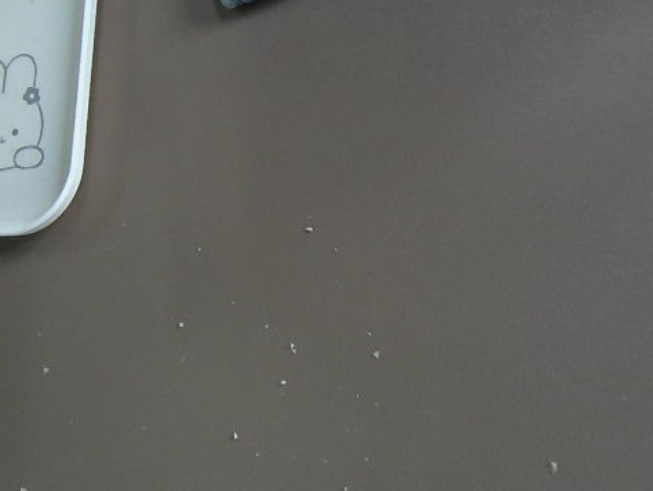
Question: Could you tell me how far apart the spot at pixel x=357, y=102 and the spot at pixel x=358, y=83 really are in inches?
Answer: 0.4

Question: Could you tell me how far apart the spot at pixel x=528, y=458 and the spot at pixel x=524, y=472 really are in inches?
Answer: 0.2

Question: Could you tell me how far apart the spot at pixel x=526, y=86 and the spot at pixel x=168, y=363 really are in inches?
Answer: 7.7

